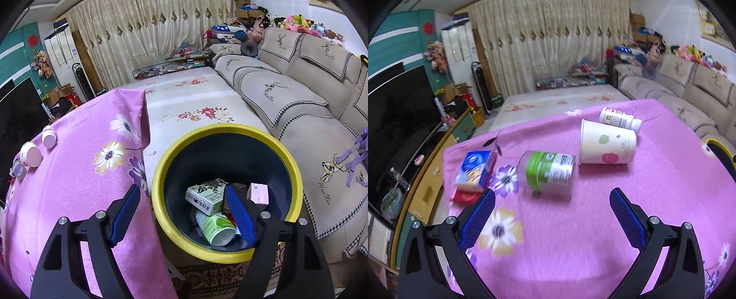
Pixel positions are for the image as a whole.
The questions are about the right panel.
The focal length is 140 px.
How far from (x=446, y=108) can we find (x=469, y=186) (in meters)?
1.803

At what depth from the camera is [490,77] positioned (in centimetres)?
217.5

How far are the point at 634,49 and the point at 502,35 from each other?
7.416 feet

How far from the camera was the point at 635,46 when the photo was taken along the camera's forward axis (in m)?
1.674

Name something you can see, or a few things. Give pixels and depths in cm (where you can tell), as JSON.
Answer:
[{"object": "white bottle", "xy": [619, 119], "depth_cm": 23.5}, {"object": "blue tissue pack", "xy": [475, 170], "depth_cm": 20.0}, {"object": "red box", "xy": [464, 198], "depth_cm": 18.6}, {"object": "white paper cup", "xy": [607, 145], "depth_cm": 17.8}, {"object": "green lid", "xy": [533, 171], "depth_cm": 16.2}, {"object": "TV cabinet", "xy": [428, 184]}]

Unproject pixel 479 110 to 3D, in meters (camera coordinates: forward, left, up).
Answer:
(1.936, 1.094, 0.645)

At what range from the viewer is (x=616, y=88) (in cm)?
192.9

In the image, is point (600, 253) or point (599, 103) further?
point (599, 103)

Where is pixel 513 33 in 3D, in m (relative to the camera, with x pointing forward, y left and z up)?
(1.782, 0.649, 2.091)

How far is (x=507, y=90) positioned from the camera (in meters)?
2.482

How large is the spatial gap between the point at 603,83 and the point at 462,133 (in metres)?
2.321

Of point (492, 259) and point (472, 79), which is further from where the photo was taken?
point (472, 79)

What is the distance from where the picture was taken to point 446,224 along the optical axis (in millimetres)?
55

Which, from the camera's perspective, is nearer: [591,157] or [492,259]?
[492,259]

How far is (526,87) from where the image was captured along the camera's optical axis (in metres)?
2.496

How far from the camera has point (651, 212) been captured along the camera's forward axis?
14.0 cm

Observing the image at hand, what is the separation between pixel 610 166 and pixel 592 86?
89.26 inches

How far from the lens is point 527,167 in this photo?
16.7 cm
